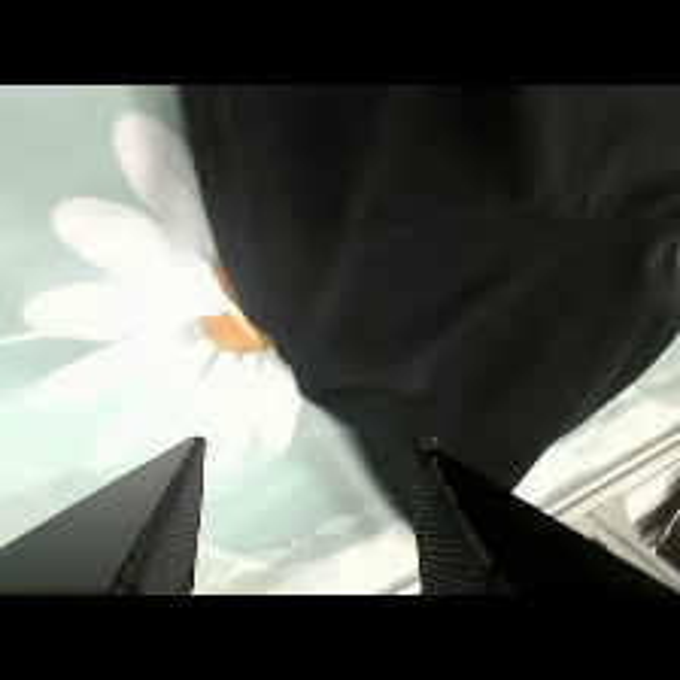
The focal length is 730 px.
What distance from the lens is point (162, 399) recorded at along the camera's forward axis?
0.641ft

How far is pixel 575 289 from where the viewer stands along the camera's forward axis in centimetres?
31.0

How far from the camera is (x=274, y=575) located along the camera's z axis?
0.28 metres

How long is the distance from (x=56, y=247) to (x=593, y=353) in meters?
0.27

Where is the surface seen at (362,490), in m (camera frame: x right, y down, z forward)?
(0.018, 0.055, 0.287)

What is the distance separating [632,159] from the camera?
28.0cm

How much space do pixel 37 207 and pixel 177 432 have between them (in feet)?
0.26

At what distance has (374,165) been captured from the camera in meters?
0.20

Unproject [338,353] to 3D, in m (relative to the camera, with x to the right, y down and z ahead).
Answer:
(0.007, 0.001, 0.230)

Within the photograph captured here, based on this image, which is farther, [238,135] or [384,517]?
[384,517]

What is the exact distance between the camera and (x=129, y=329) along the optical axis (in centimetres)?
17.7

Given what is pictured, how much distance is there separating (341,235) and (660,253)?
199 millimetres

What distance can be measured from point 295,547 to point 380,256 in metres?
0.13

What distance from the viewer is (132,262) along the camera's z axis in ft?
0.55

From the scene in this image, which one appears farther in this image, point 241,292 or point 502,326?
point 502,326

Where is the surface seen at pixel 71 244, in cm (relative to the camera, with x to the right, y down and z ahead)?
(-5.2, -2.3, 15.5)

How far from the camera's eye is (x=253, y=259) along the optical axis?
0.607ft

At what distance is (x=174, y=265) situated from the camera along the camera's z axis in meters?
0.17

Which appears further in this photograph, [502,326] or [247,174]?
[502,326]

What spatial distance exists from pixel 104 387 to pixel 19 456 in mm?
26

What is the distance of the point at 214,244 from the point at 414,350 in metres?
0.10
